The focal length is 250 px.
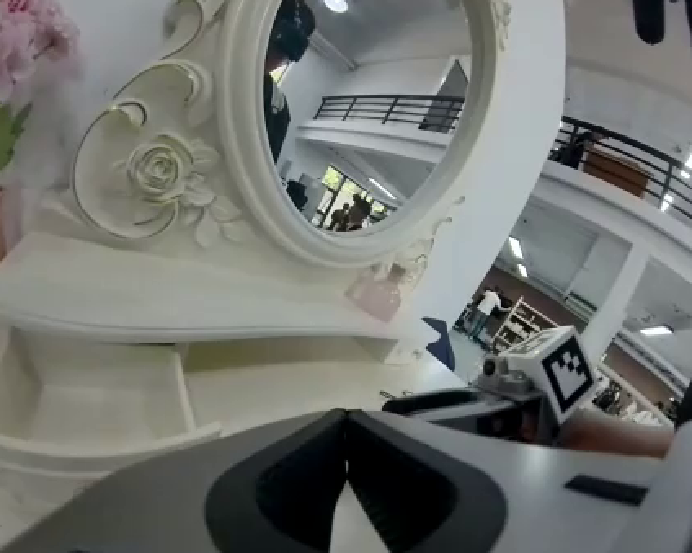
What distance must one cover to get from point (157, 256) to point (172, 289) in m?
0.063

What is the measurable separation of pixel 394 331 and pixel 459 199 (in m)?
0.358

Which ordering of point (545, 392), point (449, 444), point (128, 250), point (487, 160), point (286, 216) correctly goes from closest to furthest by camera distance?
1. point (449, 444)
2. point (545, 392)
3. point (128, 250)
4. point (286, 216)
5. point (487, 160)

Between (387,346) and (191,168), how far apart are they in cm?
45.1

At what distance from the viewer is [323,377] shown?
367 millimetres

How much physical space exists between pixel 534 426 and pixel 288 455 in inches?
8.38

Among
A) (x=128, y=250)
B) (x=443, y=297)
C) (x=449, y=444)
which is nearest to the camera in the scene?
(x=449, y=444)

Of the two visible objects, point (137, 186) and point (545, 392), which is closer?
point (545, 392)

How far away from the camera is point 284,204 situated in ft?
0.991

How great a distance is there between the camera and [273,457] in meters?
0.064

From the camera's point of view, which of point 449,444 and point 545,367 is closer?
point 449,444

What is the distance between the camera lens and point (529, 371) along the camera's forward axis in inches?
7.21

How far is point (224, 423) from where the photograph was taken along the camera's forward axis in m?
0.208

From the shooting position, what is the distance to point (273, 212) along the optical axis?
0.298m

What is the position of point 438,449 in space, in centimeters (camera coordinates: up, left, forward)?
(-5.4, -2.9, 6.4)

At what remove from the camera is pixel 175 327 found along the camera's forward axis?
6.71 inches

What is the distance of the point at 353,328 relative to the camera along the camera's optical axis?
35.8 centimetres

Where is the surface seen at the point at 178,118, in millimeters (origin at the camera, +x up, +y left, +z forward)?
(158, 161, 192)

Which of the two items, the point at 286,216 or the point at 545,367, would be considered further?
the point at 286,216

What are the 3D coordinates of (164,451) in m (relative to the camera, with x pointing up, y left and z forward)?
(-0.096, 0.101, 0.098)

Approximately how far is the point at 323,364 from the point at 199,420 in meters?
0.228

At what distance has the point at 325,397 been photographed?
325mm

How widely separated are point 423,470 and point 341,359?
39.5 cm
